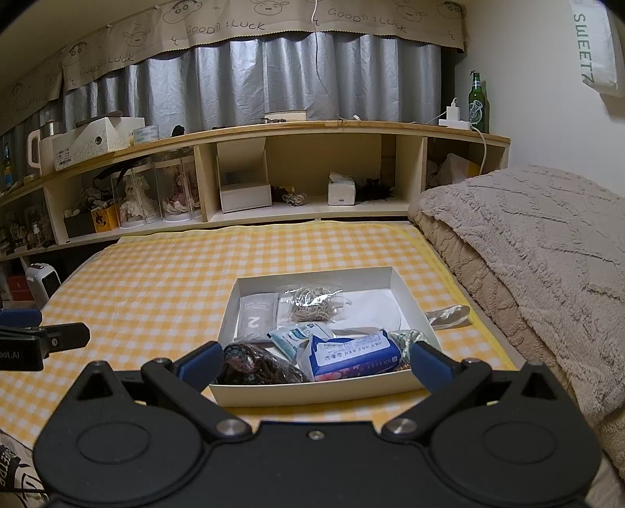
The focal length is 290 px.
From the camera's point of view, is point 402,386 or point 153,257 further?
point 153,257

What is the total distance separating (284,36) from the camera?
2.762 ft

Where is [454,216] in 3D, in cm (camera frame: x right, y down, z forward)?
(31.6, -12.9, 62.2)

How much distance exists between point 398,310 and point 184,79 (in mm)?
1146

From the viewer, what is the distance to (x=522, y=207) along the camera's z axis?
0.480m

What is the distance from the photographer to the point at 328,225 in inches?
33.49

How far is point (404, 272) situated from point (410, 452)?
0.626m

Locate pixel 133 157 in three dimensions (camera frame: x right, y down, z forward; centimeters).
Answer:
(-58.7, -35.8, 73.0)

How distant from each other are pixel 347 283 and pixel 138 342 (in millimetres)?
426

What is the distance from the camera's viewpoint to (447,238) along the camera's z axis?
0.658 meters

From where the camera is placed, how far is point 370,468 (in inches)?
1.73

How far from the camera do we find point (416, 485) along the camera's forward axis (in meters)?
0.038

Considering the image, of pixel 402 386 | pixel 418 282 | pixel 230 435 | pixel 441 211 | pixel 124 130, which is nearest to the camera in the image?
pixel 230 435

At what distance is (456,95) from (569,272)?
1.117 metres

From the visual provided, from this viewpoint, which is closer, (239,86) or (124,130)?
(124,130)

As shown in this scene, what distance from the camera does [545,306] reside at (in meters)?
0.358

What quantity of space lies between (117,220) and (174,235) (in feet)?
1.076

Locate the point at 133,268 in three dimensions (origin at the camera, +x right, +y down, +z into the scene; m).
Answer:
(-0.494, -0.007, 0.661)

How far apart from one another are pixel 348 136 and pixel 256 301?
30.05 inches

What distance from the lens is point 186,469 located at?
1.56 inches

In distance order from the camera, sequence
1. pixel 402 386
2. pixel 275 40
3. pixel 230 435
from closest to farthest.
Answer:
pixel 230 435
pixel 402 386
pixel 275 40

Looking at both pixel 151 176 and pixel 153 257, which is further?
pixel 151 176

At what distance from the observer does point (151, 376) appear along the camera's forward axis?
0.072 metres
